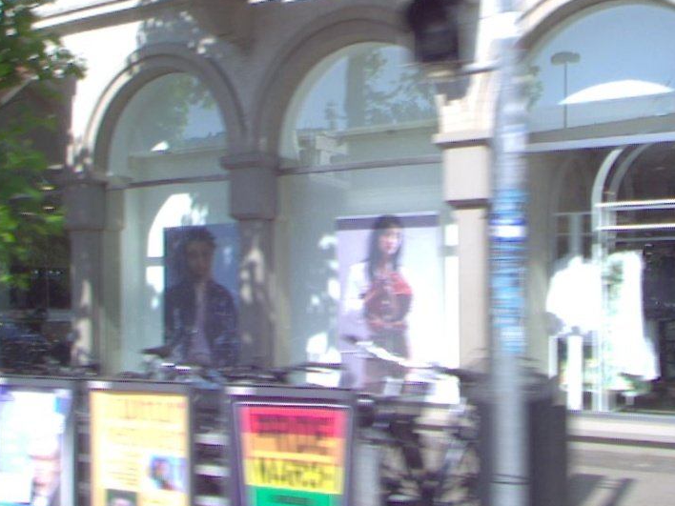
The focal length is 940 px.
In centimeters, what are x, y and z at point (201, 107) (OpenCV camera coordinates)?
(-156, -161, 1089)

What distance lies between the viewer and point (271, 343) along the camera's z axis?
32.1 ft

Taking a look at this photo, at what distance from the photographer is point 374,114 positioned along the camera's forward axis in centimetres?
969

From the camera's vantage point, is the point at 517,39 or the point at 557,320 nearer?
the point at 517,39

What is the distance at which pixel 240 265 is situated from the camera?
9.82 m

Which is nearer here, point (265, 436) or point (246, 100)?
point (265, 436)

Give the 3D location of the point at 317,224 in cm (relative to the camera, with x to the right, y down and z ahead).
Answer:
(-22, -30, 1052)

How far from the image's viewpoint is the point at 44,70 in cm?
764

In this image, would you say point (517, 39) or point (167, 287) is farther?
point (167, 287)

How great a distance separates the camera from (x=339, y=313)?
10032mm

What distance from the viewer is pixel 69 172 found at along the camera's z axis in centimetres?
1122

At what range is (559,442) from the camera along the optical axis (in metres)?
4.08

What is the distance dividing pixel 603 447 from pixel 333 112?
4317mm

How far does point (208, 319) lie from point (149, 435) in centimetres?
664

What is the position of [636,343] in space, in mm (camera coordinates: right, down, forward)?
(2727, 793, 8501)

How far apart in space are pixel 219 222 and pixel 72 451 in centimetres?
676

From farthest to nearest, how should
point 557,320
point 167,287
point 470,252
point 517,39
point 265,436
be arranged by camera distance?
point 167,287, point 557,320, point 470,252, point 265,436, point 517,39

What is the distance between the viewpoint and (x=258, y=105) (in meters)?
9.69

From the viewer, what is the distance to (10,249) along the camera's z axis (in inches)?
274

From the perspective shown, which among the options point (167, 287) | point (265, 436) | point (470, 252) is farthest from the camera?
point (167, 287)

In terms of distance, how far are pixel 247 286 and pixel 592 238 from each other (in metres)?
3.60

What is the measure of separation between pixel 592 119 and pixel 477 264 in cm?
198

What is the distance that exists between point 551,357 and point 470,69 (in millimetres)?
6336
